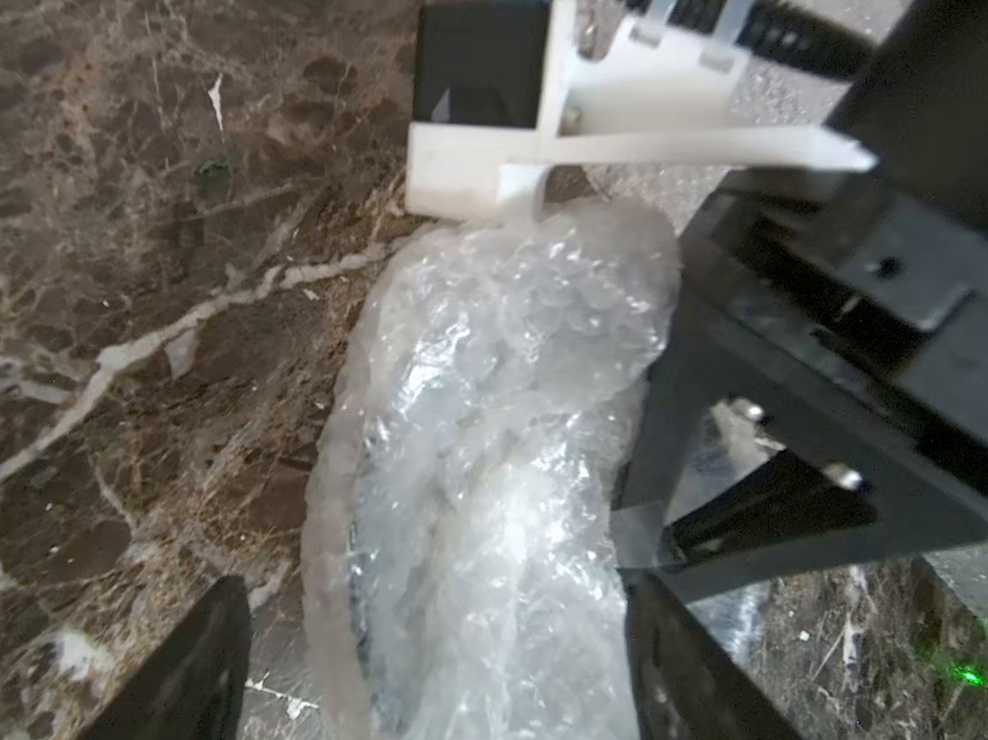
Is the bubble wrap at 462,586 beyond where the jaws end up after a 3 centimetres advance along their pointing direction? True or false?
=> False.
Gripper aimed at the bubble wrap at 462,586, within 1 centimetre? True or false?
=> False.
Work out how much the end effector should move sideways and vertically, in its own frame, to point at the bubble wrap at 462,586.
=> 0.6 centimetres to the right / 2.2 centimetres down.
